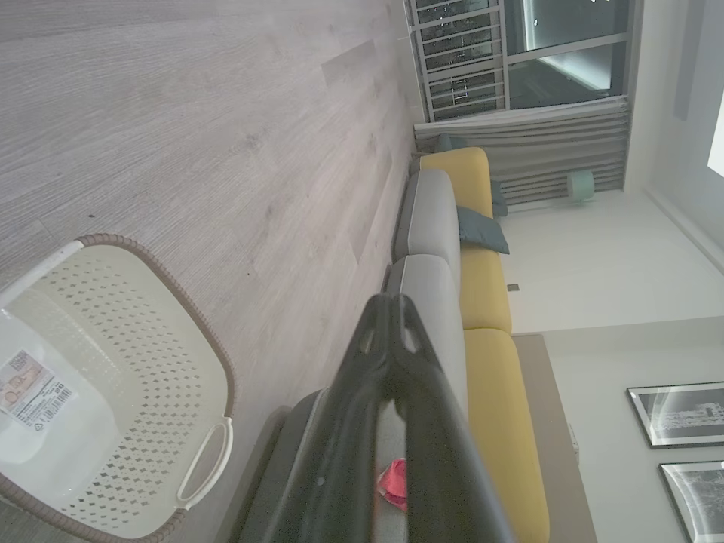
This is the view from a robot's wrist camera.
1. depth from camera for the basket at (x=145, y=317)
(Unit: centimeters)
49 centimetres
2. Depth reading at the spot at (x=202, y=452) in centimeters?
49 centimetres
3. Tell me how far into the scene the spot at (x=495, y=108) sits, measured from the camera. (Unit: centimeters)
414 centimetres
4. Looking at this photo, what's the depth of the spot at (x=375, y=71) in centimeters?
244 centimetres
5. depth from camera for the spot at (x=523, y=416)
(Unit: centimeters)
179 centimetres
